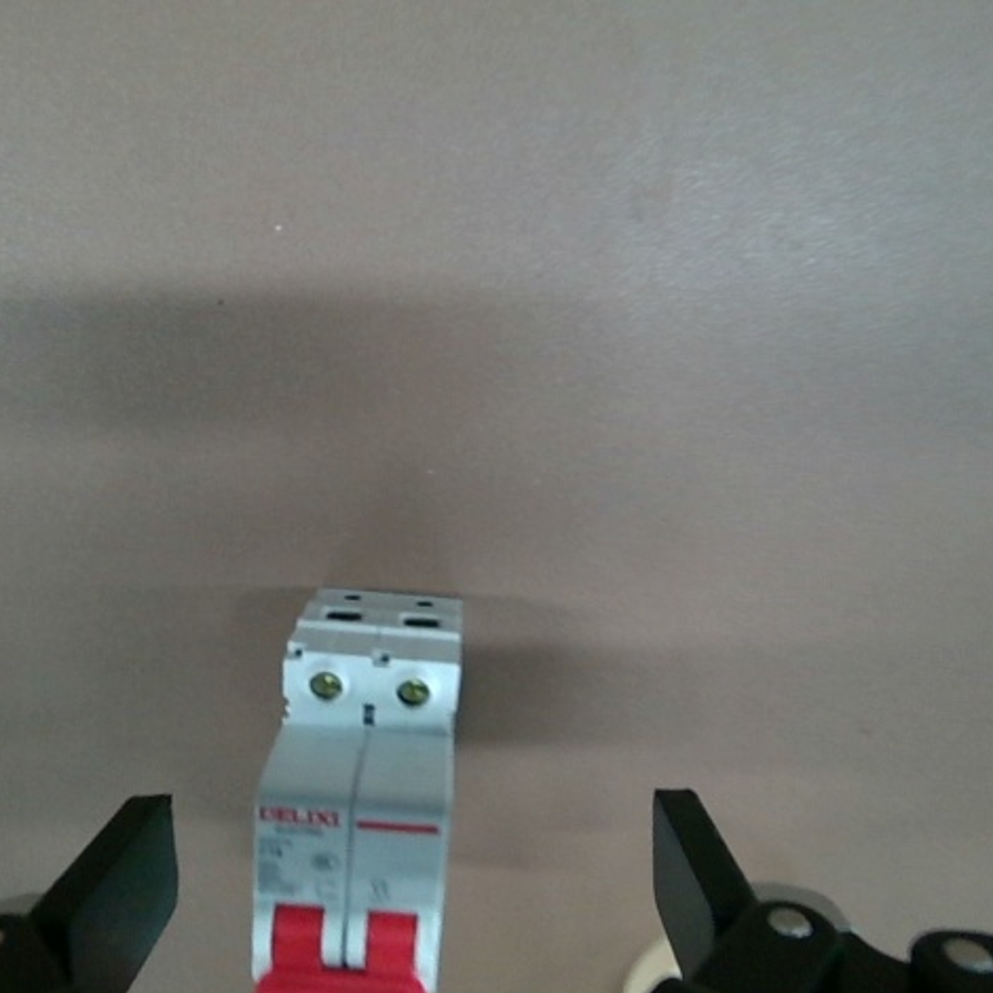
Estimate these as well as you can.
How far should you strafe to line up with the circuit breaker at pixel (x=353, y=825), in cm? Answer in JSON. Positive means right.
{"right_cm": -1.0}
